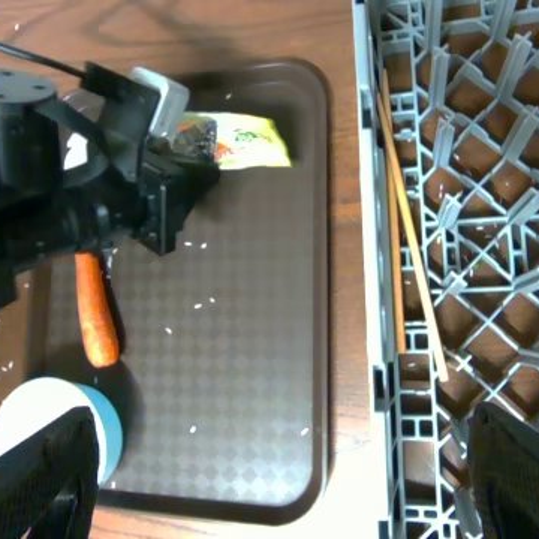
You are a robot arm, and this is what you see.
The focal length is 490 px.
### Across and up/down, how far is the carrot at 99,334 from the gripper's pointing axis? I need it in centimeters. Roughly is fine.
17 centimeters to the left / 17 centimeters down

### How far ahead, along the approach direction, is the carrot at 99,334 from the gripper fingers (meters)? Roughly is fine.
0.31 meters

